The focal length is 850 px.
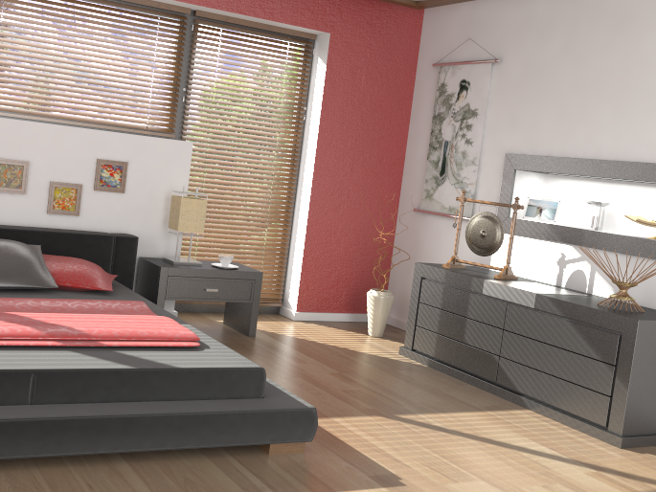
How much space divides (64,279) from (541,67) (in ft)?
10.5

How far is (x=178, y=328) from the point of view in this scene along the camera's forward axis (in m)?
3.69

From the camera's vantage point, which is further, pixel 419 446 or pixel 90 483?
pixel 419 446

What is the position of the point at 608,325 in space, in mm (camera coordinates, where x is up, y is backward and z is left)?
(-383, -4203, -1346)

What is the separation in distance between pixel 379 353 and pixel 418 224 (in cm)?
128

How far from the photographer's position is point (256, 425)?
10.6ft

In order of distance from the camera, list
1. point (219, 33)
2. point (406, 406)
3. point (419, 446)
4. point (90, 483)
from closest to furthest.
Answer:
point (90, 483) < point (419, 446) < point (406, 406) < point (219, 33)

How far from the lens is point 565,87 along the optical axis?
17.2 ft

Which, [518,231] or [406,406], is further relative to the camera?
[518,231]

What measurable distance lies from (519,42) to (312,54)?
1.51 meters

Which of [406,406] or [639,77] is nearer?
[406,406]

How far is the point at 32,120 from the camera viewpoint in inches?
208

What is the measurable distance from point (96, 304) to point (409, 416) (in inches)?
62.8

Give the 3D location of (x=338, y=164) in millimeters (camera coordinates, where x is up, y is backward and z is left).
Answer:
(605, -6271, -76)

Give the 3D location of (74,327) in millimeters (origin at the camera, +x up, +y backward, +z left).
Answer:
(-334, -3415, 1035)

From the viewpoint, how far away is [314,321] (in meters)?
6.33

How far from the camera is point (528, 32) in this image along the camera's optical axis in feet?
18.2

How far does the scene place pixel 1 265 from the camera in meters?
4.25

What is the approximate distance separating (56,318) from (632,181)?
3.36 metres

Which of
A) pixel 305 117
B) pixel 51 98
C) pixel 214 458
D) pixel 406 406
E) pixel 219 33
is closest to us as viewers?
pixel 214 458

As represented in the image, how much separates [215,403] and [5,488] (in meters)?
0.86

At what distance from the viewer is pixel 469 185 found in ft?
19.4

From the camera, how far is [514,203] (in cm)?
515
